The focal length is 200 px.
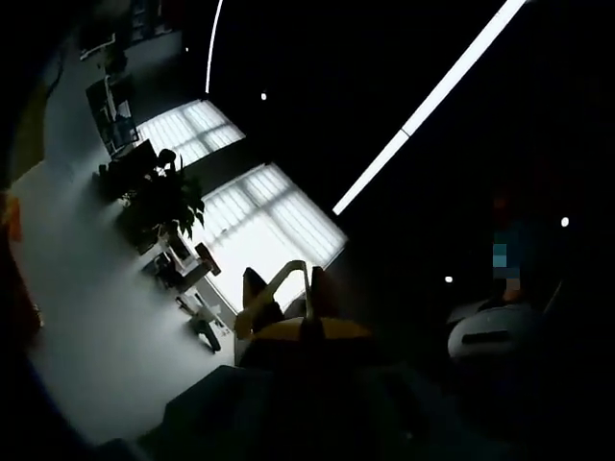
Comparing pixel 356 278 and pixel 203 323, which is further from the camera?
pixel 356 278

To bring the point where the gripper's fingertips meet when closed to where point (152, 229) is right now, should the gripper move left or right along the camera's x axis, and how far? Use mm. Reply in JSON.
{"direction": "left", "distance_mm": 567}

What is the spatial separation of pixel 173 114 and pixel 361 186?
11.714 ft

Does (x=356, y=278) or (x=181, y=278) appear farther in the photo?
(x=356, y=278)

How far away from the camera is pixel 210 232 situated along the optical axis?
2213mm

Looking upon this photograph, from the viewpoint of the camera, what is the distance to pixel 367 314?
8.118ft

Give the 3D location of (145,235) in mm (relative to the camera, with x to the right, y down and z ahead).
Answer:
(-588, 27, 526)

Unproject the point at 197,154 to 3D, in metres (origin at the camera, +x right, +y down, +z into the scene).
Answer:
(-1.764, -1.124, 2.559)

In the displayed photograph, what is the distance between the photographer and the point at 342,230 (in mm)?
3006

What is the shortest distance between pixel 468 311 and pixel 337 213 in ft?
8.710

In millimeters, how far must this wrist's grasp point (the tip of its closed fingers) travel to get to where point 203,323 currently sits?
656

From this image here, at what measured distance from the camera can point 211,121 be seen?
2.898 metres

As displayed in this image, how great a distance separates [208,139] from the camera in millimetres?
2725

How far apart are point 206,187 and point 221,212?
420 millimetres

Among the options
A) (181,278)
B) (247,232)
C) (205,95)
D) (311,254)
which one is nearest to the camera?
(181,278)

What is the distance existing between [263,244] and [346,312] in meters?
1.345

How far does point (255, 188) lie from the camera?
268.3 centimetres

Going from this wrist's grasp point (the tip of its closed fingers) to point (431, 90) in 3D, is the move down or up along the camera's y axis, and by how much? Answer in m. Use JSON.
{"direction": "up", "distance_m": 1.062}

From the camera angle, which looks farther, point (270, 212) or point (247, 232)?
point (270, 212)

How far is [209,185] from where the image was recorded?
2.395 metres

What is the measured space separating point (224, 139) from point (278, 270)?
2254mm

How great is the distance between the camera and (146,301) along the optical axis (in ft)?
1.060

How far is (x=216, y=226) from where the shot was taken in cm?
227.7

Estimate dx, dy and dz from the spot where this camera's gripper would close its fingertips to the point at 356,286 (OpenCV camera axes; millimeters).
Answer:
(587, 739, 2480)

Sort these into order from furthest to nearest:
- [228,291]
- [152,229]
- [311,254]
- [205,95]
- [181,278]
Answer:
[205,95], [311,254], [228,291], [181,278], [152,229]

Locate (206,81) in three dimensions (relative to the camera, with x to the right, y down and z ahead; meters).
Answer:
(-1.932, -2.642, 2.523)

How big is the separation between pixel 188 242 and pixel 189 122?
2246 mm
